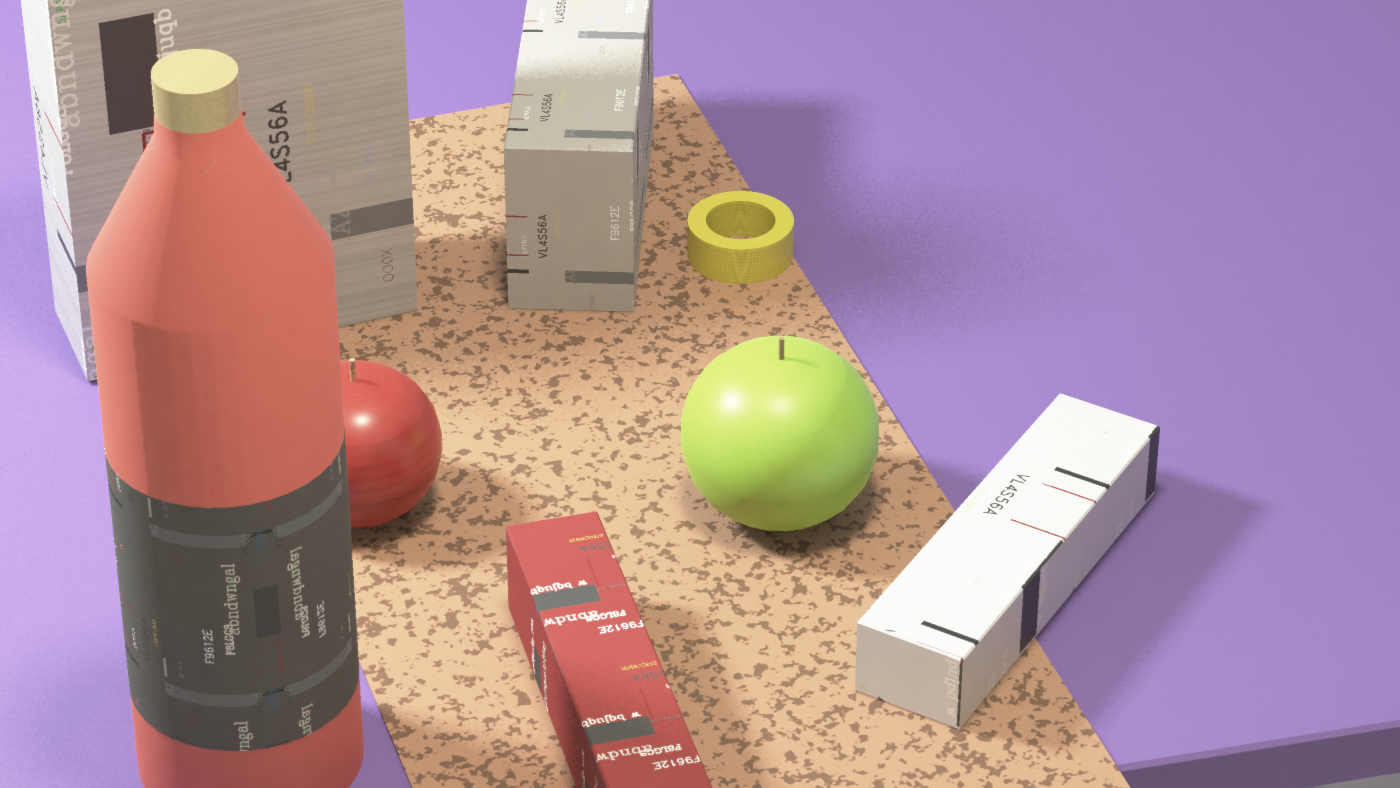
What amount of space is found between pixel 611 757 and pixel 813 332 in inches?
13.86

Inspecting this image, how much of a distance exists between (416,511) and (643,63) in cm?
26.0

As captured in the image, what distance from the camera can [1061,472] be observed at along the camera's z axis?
5.475 ft

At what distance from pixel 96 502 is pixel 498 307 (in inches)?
8.58

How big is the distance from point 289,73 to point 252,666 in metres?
0.331

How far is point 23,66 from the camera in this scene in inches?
78.75

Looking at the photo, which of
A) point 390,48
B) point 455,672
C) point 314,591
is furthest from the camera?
point 390,48

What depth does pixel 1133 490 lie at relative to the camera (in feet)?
5.546

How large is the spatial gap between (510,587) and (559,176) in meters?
0.226

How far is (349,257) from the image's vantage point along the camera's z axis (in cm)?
179.5

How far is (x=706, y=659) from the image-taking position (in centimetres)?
162.7

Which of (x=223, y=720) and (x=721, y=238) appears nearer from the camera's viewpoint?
(x=223, y=720)

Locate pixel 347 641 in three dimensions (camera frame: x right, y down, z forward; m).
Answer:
(-0.133, 0.093, 1.531)

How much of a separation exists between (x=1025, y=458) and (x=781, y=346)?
113 millimetres

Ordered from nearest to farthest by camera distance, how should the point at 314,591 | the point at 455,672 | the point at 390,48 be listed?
1. the point at 314,591
2. the point at 455,672
3. the point at 390,48

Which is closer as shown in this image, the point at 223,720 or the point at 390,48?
the point at 223,720

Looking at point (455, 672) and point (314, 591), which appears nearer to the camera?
point (314, 591)

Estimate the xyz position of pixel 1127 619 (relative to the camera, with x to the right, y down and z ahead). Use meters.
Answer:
(0.174, 0.092, 1.651)

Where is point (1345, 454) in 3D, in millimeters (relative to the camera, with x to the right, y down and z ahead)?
(277, 26, 1742)

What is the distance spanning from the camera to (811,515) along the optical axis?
1666mm

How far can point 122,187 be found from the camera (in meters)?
1.731

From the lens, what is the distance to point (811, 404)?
165.0 centimetres

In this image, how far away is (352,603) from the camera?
60.29 inches
